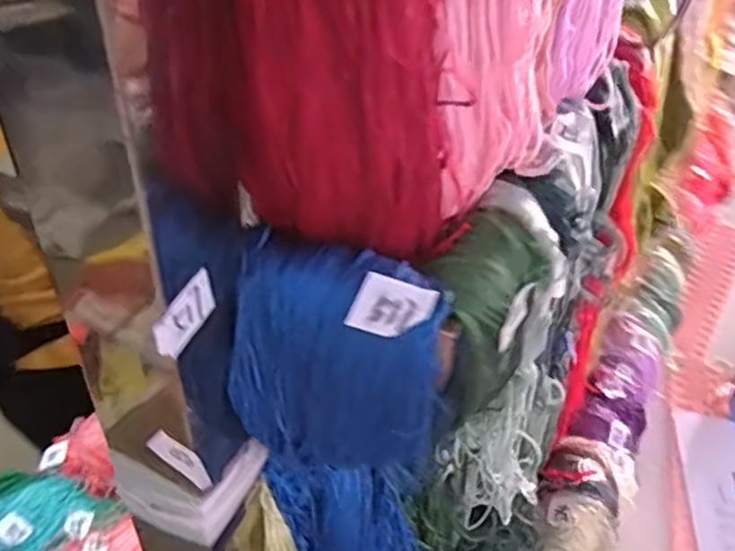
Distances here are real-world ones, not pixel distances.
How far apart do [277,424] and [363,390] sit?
54 mm

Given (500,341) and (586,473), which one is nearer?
(500,341)

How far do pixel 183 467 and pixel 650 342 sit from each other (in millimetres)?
580

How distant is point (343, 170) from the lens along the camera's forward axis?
24.5cm

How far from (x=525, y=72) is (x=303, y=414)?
162 mm

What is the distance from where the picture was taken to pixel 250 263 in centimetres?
26.9

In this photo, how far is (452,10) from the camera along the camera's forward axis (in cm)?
24.9

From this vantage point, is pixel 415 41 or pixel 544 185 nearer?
pixel 415 41

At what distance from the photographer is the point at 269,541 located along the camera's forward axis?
0.385 metres

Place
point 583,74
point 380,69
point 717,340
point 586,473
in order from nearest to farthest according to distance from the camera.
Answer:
1. point 380,69
2. point 583,74
3. point 586,473
4. point 717,340

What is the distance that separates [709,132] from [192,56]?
1022 millimetres

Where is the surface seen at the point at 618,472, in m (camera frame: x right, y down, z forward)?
(0.223, 0.176, 0.621)

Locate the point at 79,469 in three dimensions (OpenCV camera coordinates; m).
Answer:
(-0.228, 0.154, 0.539)

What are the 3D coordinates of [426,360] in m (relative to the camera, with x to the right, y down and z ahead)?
(0.021, 0.032, 0.258)

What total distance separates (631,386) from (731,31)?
0.971 metres

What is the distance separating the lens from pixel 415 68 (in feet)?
0.756

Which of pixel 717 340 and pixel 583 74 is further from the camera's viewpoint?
pixel 717 340

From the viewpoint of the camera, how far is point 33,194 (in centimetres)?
73.2

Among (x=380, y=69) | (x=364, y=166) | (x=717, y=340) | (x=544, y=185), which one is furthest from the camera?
(x=717, y=340)

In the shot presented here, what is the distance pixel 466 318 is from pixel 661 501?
20.12 inches

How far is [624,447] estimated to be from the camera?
2.074 ft

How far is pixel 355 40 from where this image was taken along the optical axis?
0.219 metres

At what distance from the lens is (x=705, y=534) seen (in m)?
0.645
